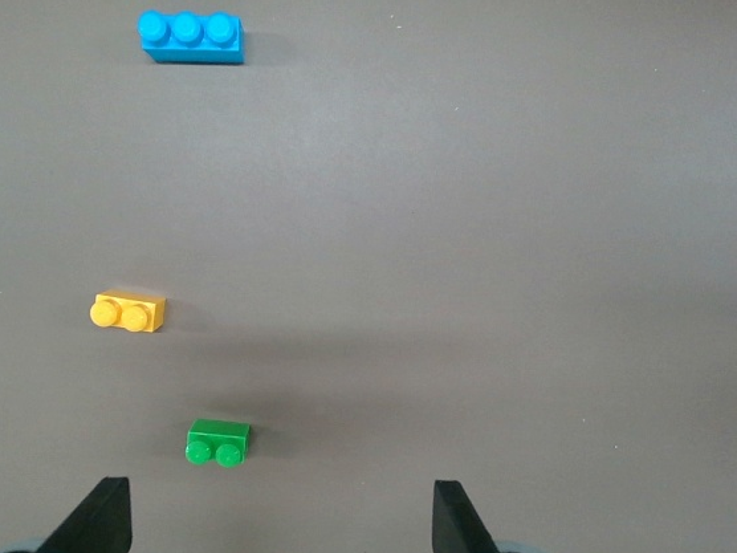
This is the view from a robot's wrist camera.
* **end effector to the green two-stud brick axial (centimetres):** 37.4
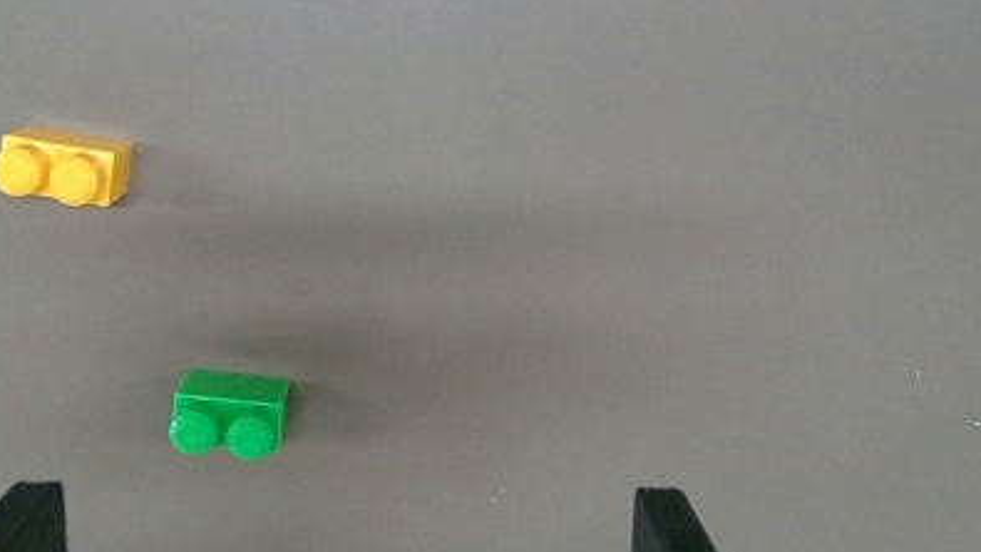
* **end effector to the green two-stud brick axial (centimetres):** 37.4
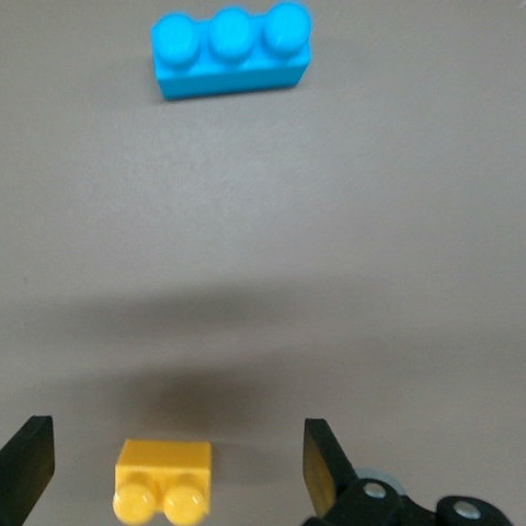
* **end effector to the block @ (237, 52) axial (centimetres):** 9.2
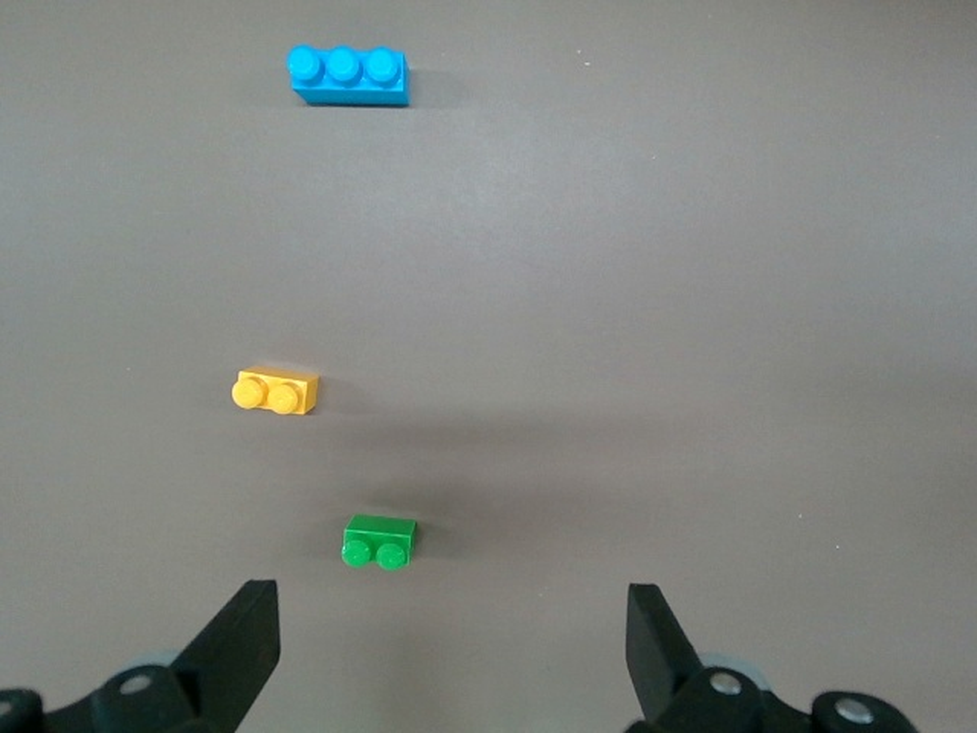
* **end effector to the yellow block axial (centimetres):** 36.0
